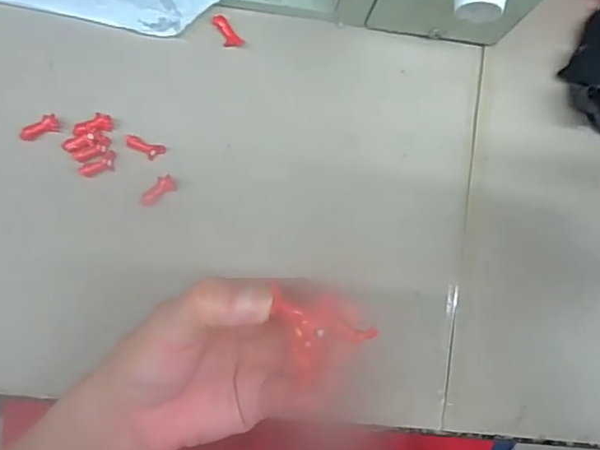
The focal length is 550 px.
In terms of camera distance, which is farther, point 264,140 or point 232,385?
point 264,140

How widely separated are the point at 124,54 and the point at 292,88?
0.334 ft

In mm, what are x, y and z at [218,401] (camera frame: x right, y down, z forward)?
(-39, 84, 257)

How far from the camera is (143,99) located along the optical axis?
0.338m

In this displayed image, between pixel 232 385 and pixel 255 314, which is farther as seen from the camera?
pixel 232 385

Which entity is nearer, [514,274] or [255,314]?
[255,314]

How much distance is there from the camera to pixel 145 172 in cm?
33.3

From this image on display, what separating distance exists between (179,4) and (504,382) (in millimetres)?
309

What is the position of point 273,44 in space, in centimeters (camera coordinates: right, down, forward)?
(-1.6, -11.0, 34.7)

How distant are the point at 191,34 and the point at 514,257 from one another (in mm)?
247

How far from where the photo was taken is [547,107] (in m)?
0.364

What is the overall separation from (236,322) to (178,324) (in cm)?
2.4

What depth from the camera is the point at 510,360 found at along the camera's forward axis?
1.171 ft

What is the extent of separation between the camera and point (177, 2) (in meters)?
0.335

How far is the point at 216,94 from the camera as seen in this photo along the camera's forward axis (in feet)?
1.126

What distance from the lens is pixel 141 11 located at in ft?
1.098

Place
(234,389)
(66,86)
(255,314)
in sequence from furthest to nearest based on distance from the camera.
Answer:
(66,86) → (234,389) → (255,314)

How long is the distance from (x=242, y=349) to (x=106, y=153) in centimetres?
14.7

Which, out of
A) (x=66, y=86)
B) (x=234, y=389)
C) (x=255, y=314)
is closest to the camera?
(x=255, y=314)

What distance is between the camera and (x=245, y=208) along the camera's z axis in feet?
1.120

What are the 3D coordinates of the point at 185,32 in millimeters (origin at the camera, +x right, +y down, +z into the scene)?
(-68, -114, 339)

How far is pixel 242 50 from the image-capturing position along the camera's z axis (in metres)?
0.346
